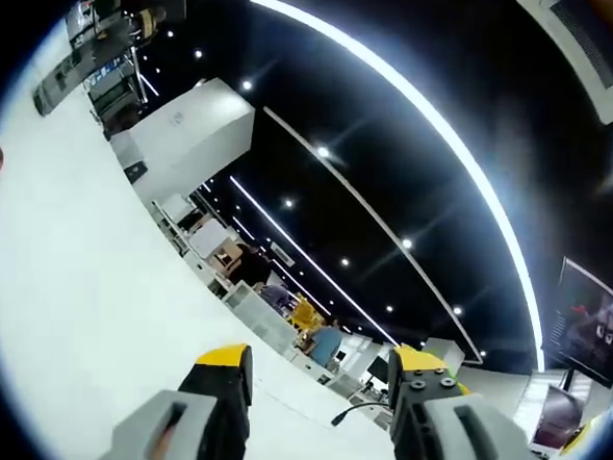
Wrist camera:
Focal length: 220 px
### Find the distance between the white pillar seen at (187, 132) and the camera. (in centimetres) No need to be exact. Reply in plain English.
The white pillar seen at (187, 132) appears at a camera distance of 224 cm.

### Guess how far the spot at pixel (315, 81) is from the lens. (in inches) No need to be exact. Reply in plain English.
The camera sees the spot at pixel (315, 81) at a depth of 90 in.

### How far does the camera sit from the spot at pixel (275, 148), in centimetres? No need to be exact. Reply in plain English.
Relative to the camera, the spot at pixel (275, 148) sits at a depth of 371 cm.

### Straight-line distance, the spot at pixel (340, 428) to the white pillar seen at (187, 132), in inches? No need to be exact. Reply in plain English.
The vector from the spot at pixel (340, 428) to the white pillar seen at (187, 132) has a length of 117 in.

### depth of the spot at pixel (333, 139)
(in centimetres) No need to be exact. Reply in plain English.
The distance between the lens and the spot at pixel (333, 139) is 281 cm.

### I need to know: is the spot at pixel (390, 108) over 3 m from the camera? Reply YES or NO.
NO.

